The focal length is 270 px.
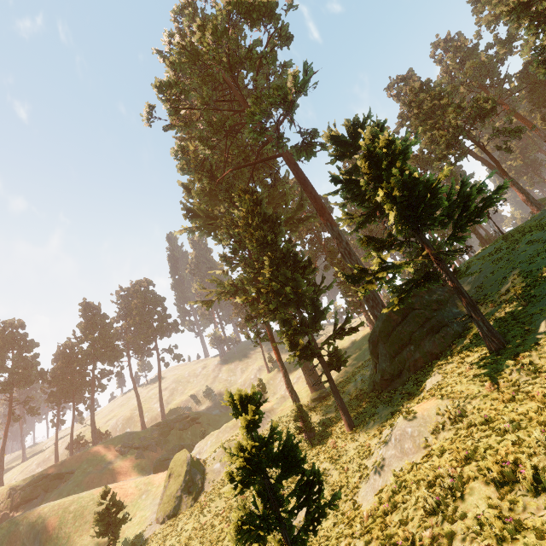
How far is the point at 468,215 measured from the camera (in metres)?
15.6

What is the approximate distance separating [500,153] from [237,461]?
9781cm

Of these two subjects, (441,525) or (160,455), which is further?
(160,455)

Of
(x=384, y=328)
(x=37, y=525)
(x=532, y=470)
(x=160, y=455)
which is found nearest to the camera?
(x=532, y=470)

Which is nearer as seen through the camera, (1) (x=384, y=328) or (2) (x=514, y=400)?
(2) (x=514, y=400)

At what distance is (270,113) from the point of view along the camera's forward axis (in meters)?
22.8

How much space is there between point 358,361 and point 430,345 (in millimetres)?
18697

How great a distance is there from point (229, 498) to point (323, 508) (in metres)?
20.7

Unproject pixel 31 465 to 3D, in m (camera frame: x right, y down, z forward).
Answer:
(-55.84, 44.42, 63.03)

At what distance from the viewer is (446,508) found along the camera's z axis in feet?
23.7

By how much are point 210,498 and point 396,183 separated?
28.7 m

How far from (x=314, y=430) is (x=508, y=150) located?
127 ft

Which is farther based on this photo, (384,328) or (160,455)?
(160,455)

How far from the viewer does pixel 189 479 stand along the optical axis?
27359 millimetres

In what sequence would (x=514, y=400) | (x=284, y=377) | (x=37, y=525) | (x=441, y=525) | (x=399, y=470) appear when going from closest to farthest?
(x=441, y=525), (x=514, y=400), (x=399, y=470), (x=284, y=377), (x=37, y=525)

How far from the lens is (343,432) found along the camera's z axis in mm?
21625

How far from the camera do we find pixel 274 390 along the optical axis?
2238 inches

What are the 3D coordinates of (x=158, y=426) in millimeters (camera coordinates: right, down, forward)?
(-22579, 30301, 53719)

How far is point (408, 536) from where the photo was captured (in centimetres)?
756

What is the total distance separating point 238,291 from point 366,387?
18340mm

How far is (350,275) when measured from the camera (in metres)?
15.2

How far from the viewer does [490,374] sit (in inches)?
463

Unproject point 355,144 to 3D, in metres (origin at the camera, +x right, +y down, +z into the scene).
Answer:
(5.58, -8.71, 18.52)
